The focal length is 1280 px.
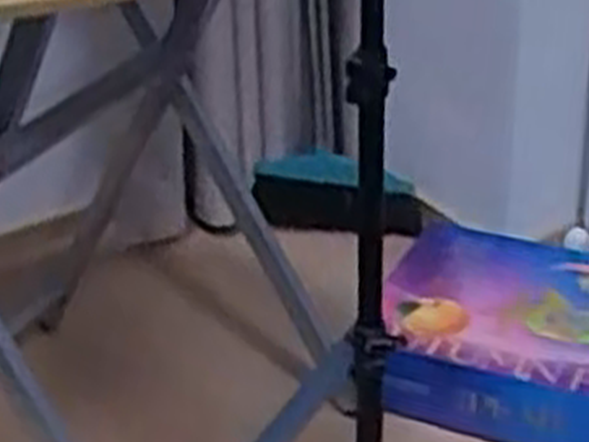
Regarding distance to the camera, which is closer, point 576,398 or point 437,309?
point 576,398

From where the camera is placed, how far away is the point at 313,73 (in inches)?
85.72

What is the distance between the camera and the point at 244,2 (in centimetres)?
211.2

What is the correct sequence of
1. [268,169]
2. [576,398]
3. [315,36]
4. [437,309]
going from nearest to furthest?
[576,398] → [437,309] → [315,36] → [268,169]

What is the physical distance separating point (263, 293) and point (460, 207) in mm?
612

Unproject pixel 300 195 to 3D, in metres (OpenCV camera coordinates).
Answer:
(0.012, -0.046, 2.353)

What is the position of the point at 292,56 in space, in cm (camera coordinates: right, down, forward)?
(-0.3, -27.9, 217.1)

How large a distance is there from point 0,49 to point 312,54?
1077 millimetres

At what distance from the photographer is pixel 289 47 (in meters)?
2.144

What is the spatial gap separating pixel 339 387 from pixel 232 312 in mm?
415

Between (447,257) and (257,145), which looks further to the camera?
(257,145)

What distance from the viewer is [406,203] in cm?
220.2

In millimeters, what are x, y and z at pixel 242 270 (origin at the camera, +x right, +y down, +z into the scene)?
(-89, 85, 2199)

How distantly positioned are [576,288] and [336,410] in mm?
381

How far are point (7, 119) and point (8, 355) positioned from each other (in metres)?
0.262

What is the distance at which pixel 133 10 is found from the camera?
170.4 centimetres

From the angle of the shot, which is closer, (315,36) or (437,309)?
(437,309)

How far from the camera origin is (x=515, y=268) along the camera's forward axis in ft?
6.217

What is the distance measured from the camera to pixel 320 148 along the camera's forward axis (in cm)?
226.8

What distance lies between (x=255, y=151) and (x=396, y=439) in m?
0.752

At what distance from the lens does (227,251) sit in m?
2.231

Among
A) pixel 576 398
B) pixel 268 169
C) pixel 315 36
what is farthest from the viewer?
pixel 268 169

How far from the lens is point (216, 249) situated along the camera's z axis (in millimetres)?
2243
